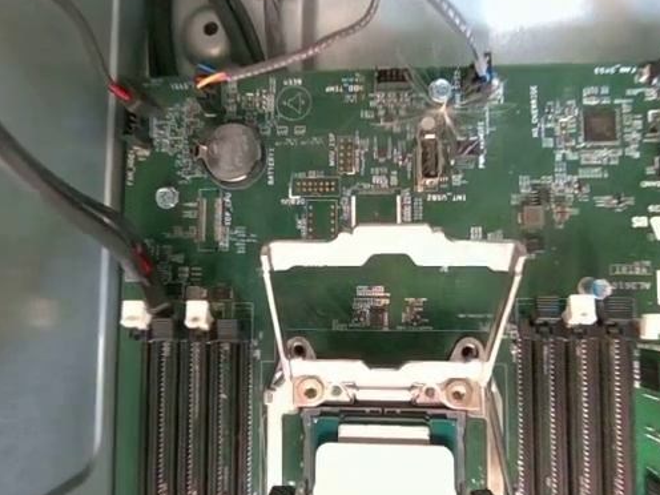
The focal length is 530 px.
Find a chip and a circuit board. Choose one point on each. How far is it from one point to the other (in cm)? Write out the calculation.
Chip: at (599, 119), depth ≈ 17.4 cm
Circuit board: at (604, 169), depth ≈ 17.2 cm
Offset in the image plane ≈ 1.7 cm
Depth offset = 17.4 - 17.2 = 0.2 cm
Straight-line distance = sqrt(offset in the image plane^2 + depth offset^2) = sqrt(1.7^2 + 0.2^2) = 1.7 cm
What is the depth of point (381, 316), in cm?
17.5
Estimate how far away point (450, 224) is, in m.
0.17
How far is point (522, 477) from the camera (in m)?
0.17
